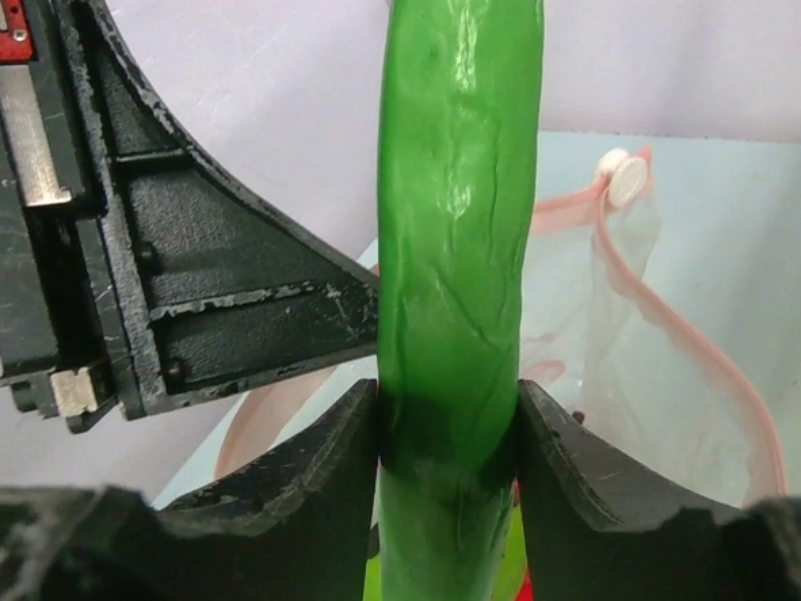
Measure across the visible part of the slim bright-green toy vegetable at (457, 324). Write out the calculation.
True size: about 2.8 cm
Edges: (380, 321), (518, 328)
Size in the image = sqrt((518 - 380)^2 + (328 - 321)^2) = 138 px
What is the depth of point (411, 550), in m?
0.132
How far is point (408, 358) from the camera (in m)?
0.118
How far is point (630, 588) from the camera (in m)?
0.054
